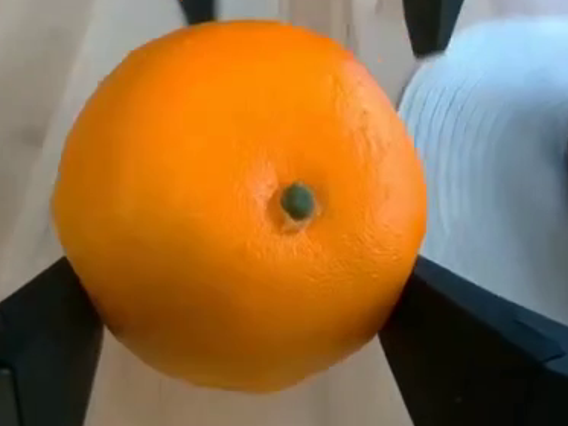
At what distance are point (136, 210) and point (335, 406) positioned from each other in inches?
4.28

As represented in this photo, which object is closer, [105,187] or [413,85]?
[105,187]

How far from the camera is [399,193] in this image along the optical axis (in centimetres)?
8.8

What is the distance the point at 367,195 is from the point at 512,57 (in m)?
0.248

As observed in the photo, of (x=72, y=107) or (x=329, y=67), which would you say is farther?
(x=72, y=107)

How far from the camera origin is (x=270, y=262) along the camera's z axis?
0.253ft

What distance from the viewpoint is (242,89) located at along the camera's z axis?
80 millimetres

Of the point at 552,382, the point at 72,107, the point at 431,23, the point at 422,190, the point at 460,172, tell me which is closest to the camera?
the point at 552,382

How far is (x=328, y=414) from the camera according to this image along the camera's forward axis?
15.6 cm

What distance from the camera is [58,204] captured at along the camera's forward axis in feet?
0.272

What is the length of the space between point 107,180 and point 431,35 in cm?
11.4

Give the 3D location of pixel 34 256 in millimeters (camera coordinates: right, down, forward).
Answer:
(-81, 14, 152)

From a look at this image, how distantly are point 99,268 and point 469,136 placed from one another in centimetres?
20.7

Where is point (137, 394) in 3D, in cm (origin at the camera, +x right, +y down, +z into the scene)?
(-4.2, 5.2, 14.1)

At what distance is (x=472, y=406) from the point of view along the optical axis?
0.279ft

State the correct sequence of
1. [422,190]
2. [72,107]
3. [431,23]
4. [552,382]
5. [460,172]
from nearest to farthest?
1. [552,382]
2. [422,190]
3. [431,23]
4. [72,107]
5. [460,172]

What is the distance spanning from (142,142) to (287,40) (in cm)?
3.2

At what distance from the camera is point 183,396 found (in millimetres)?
144

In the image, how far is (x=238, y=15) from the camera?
0.246 meters

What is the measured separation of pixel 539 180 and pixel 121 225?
0.703 ft

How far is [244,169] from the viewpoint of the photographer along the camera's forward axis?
77mm

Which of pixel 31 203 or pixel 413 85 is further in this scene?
pixel 413 85

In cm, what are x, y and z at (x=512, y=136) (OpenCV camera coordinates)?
(10.6, -3.7, 25.2)
